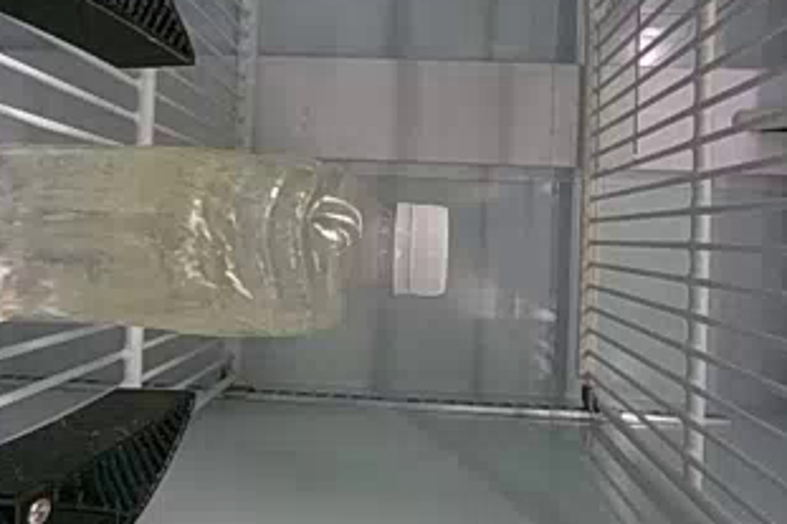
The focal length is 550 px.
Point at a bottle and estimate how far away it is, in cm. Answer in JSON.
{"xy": [180, 239], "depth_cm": 15.6}
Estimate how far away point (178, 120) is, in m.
0.455
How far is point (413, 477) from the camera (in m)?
0.296
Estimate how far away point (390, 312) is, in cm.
46.4
